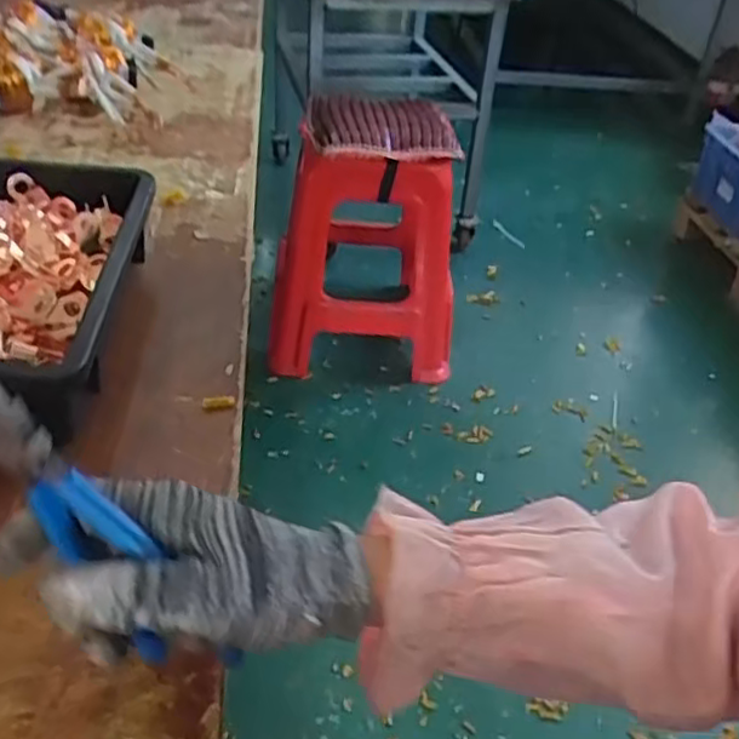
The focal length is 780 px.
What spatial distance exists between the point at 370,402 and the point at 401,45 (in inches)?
62.64

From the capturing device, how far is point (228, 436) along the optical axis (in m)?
0.46

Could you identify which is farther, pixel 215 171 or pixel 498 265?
pixel 498 265

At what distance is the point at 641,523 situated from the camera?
0.35 metres

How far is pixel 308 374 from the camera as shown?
5.656 feet

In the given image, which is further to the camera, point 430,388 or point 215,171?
point 430,388

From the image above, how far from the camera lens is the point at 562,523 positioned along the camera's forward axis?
1.116 feet

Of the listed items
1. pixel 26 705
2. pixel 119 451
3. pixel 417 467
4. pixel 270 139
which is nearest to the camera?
pixel 26 705

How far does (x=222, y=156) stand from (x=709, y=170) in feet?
5.98

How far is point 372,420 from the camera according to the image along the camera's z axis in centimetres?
164.2

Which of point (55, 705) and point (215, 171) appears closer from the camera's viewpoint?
point (55, 705)

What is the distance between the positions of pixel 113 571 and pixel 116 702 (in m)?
0.09

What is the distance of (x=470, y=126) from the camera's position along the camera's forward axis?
2.08 m

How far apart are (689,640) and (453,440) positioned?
50.54 inches

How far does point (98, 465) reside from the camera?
43.7 centimetres

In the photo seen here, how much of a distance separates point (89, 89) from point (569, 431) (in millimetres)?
1217

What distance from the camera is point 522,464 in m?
1.56

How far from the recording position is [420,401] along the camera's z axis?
1698 millimetres

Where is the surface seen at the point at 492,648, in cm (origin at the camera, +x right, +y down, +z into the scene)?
(5.2, 11.8, 33.2)

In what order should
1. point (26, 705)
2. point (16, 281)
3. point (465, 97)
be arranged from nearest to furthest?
point (26, 705), point (16, 281), point (465, 97)

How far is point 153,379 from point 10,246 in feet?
0.42

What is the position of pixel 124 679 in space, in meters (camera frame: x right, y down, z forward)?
(-0.106, 0.134, 0.338)

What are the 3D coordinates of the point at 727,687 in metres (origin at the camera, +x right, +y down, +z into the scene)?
(0.150, 0.133, 0.327)
